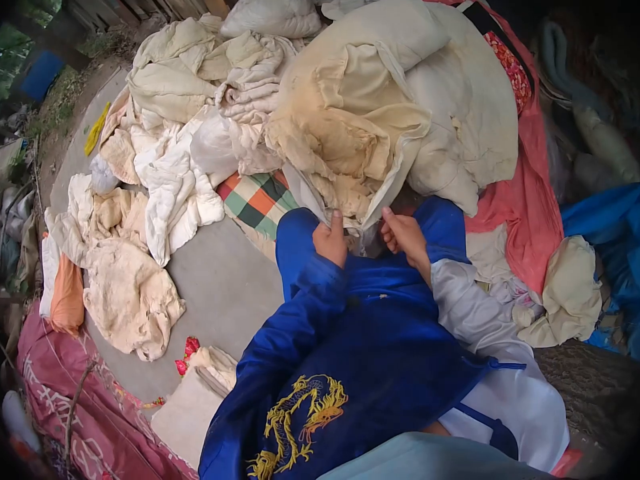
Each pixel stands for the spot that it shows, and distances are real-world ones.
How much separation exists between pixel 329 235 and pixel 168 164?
3.351ft

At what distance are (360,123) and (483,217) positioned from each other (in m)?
0.769

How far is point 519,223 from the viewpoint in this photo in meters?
0.875

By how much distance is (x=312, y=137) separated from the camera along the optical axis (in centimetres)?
43.1

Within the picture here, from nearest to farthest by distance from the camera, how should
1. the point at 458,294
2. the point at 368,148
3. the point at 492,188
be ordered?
the point at 458,294 → the point at 368,148 → the point at 492,188

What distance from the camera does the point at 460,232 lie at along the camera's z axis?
0.569m

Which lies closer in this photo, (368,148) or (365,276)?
(368,148)

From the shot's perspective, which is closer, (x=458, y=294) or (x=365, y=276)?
(x=458, y=294)

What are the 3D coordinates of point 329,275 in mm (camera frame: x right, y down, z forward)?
(19, 69, 481)

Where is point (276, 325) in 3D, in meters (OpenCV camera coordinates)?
(-0.086, 0.171, 0.463)

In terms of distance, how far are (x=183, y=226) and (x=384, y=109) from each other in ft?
3.826

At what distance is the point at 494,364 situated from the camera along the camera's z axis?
21.6cm

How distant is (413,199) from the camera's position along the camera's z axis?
0.877 meters

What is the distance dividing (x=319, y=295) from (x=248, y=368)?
198mm

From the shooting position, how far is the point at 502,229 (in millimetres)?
928

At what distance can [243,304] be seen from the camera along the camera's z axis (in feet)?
3.848

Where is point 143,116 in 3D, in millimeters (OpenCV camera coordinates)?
(-1077, -733, 1064)

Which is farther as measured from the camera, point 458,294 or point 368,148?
point 368,148

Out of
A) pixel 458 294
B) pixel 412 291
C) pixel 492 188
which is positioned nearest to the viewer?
pixel 458 294

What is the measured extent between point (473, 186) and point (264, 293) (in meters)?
0.994

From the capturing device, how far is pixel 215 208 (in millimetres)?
1162

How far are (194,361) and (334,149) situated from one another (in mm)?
1251

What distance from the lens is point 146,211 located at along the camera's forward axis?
1099 mm
